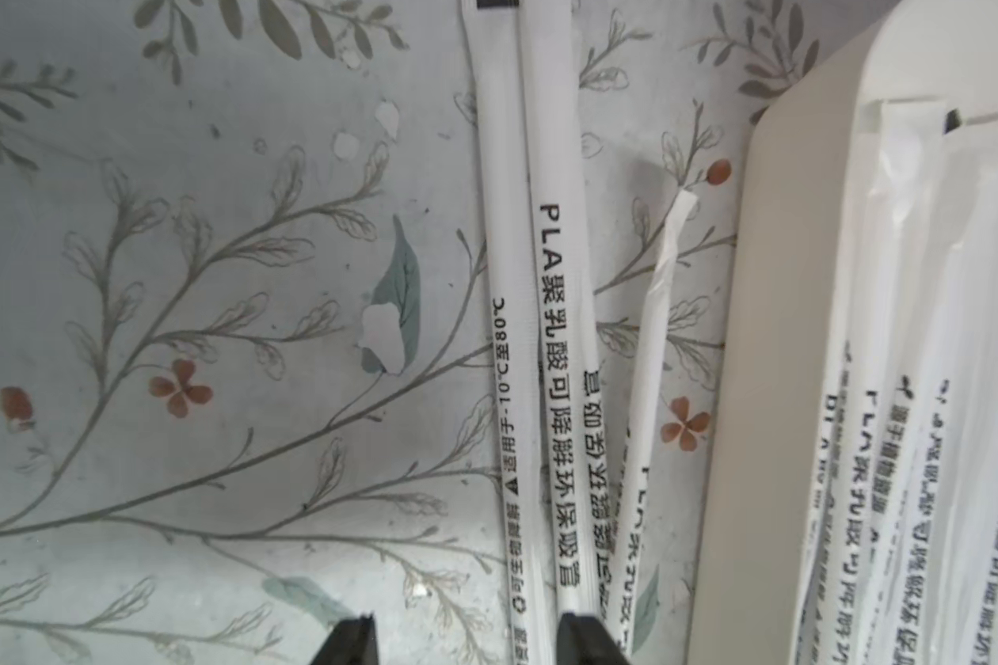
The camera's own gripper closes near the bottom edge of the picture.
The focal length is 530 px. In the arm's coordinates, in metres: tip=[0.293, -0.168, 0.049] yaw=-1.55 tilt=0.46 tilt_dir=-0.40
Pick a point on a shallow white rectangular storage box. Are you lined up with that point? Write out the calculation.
Shallow white rectangular storage box: pixel (980, 41)
Going straight down, the gripper lands at: (452, 558)
Gap right in the picture ~ 0.116 m
Gap up in the picture ~ 0.113 m
Picture right, in the arm's axes = (cos(yaw), sin(yaw)) = (cos(-1.55), sin(-1.55)) = (0.021, -1.000)
Picture up, in the arm's axes = (-sin(yaw), cos(yaw)) = (1.000, 0.021)
Move = gap right * picture right + gap up * picture up = 0.116 * (0.021, -1.000) + 0.113 * (1.000, 0.021) = (0.115, -0.114) m
Target = tip + move = (0.293, -0.168) + (0.115, -0.114) = (0.408, -0.282) m
Distance to move = sqrt(0.115**2 + (-0.114)**2) = 0.162 m
Lined up (within 0.02 m)? 0.162 >= 0.02, so no
